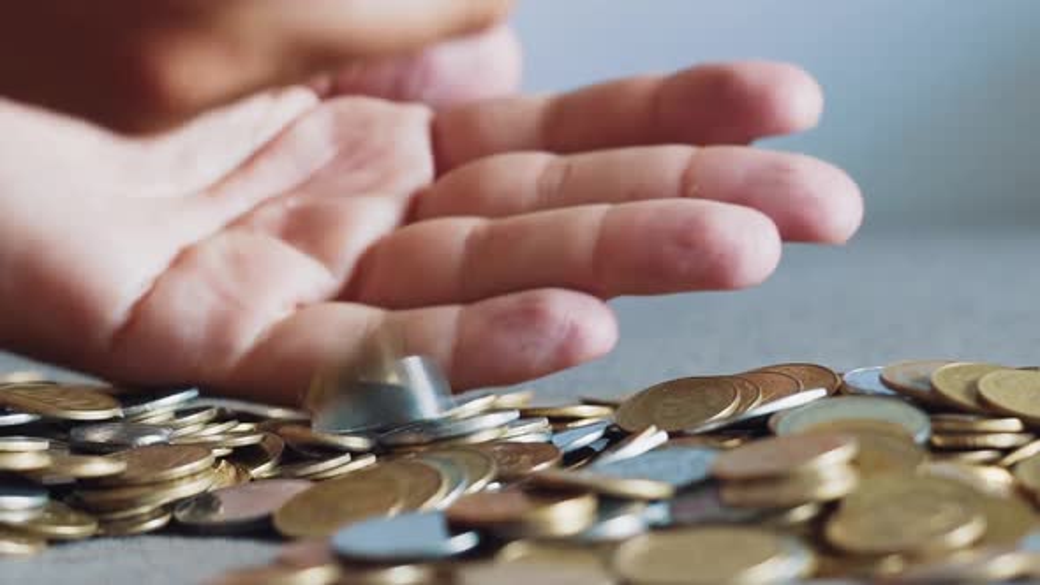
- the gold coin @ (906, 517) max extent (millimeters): 22
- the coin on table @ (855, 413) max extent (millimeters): 26
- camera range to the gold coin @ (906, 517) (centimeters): 31.8
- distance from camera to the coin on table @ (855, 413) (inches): 14.4
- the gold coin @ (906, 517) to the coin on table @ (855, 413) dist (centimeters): 4.9
